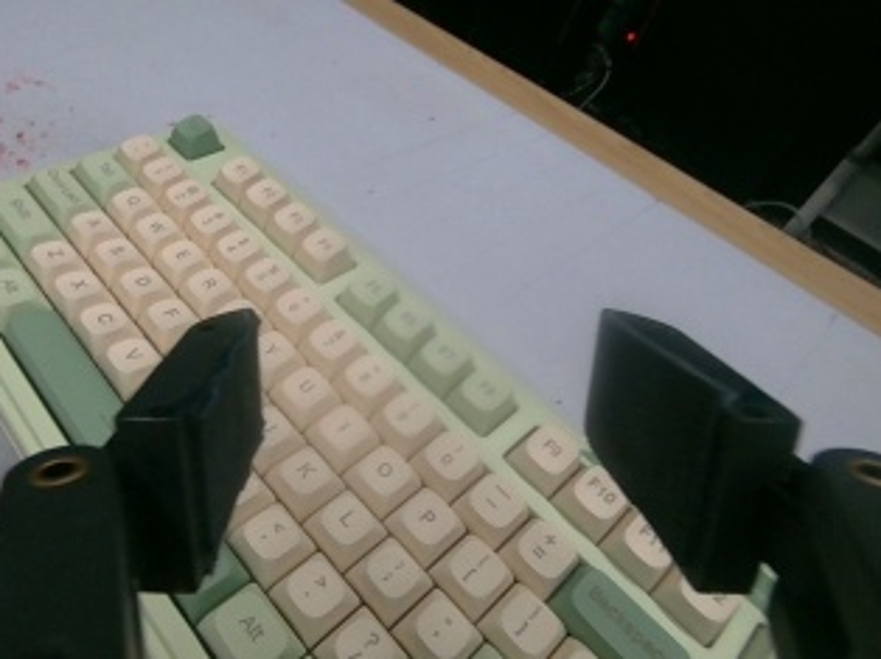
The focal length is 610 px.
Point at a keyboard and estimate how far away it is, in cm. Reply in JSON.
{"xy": [441, 545], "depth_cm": 17.2}
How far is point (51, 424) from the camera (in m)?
0.183
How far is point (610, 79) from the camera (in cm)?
172.4
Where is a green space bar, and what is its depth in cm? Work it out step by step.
Position in the image: (65, 377)
Endpoints: (37, 391), (88, 357)
Size in pixels = √((88 - 37)² + (391 - 357)²) = 61 px
Physical size ≈ 1.8 cm
Distance = focal length · physical size / size in pixels = 610 · 1.8 / 61 = 18.0 cm
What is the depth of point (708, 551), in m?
0.076
